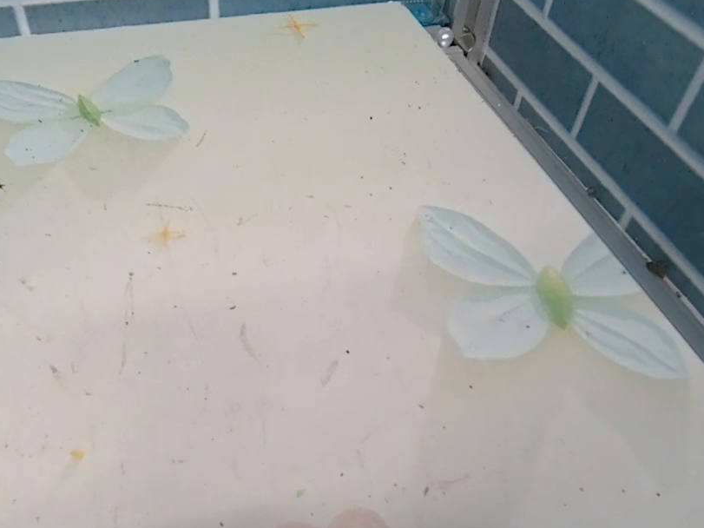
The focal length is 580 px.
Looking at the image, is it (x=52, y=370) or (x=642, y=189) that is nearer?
(x=52, y=370)

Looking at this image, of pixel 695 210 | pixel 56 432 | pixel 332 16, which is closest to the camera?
pixel 56 432

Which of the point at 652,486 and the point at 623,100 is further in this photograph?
the point at 623,100

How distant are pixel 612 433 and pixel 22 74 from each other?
0.337 metres

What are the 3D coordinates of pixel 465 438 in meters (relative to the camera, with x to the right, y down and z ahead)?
(0.037, 0.055, 0.197)

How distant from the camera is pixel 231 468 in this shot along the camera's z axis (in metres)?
0.176

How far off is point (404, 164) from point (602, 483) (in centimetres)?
16.7

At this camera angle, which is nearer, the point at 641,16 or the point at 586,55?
the point at 641,16

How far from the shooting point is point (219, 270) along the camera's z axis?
0.239 m

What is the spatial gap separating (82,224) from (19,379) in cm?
8.0

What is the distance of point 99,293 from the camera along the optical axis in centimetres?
22.1

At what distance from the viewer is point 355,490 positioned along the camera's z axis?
177 mm

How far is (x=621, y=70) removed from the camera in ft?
1.196

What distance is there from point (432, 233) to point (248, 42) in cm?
18.5

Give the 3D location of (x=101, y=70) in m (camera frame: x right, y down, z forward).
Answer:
(-0.145, -0.101, 0.340)

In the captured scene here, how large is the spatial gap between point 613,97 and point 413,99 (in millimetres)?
113

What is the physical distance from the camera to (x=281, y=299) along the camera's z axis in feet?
0.759

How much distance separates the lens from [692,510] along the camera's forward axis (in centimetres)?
19.0

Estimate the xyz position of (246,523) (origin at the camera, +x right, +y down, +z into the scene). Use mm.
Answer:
(-32, 73, 165)

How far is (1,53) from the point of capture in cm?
34.2

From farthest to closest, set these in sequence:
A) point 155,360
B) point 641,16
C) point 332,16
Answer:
point 332,16 > point 641,16 > point 155,360

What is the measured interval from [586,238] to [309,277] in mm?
124

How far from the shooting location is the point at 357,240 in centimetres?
26.1
